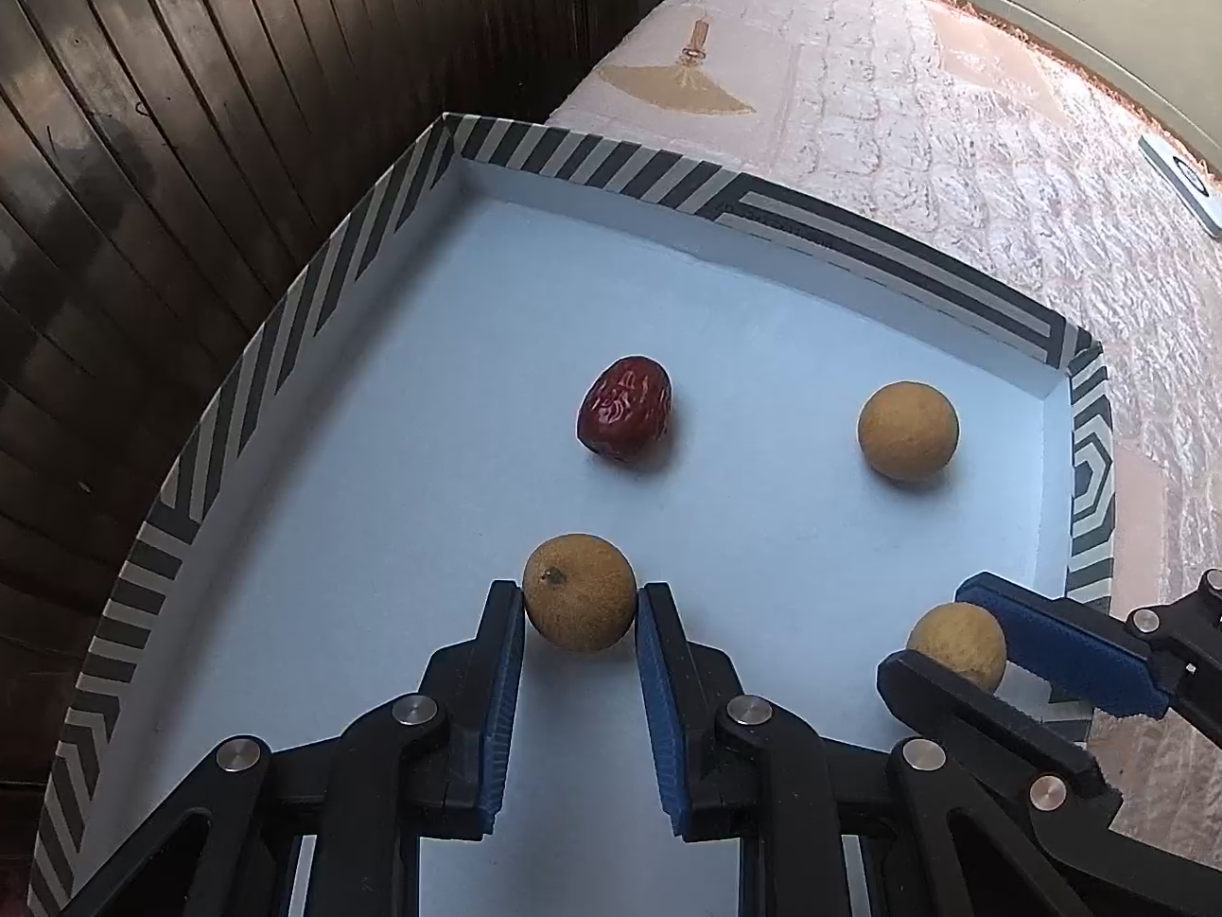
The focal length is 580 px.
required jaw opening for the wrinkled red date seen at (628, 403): 2 centimetres.
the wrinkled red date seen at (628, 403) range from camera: 14 centimetres.
